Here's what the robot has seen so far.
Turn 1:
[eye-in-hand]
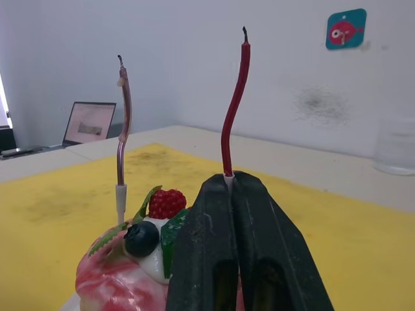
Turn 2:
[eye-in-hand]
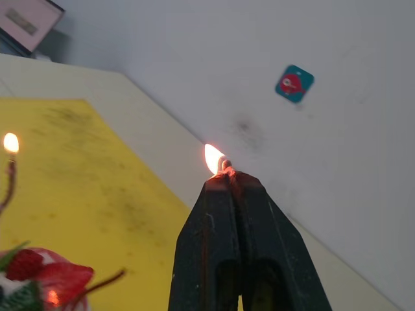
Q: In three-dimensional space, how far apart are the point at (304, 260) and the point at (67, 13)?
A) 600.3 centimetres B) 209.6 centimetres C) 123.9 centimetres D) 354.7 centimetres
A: C
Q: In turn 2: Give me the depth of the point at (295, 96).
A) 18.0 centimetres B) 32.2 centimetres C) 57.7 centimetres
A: C
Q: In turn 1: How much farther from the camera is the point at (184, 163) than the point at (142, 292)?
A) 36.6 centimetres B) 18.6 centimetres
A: A
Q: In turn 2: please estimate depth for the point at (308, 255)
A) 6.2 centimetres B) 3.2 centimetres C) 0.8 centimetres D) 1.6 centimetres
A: A
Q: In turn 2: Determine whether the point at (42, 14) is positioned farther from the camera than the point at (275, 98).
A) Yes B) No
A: A
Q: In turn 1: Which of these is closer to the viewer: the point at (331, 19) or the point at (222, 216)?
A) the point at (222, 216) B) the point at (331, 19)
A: A
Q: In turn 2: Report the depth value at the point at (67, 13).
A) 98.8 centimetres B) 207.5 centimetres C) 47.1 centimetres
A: A
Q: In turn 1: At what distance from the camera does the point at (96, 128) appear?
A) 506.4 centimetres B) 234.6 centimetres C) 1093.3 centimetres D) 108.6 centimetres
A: D
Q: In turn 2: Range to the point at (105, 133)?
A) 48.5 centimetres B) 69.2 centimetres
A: A
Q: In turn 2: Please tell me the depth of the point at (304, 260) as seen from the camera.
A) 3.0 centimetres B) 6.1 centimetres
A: B
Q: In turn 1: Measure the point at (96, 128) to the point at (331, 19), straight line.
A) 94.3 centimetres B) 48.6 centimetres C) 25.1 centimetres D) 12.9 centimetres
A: A
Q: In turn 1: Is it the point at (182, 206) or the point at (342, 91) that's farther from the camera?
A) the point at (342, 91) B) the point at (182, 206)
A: A
